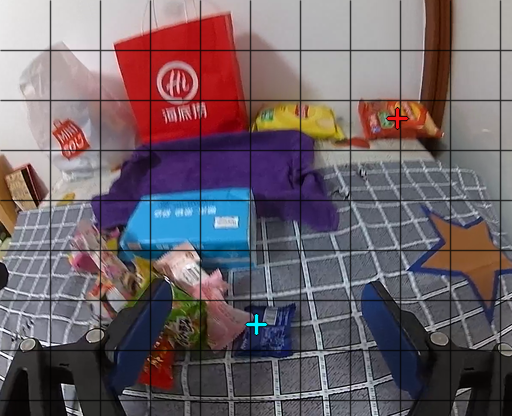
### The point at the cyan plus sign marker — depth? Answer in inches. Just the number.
9.1

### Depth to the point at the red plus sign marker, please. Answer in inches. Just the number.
19.4

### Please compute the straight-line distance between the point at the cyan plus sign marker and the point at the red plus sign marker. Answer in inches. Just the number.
20.0

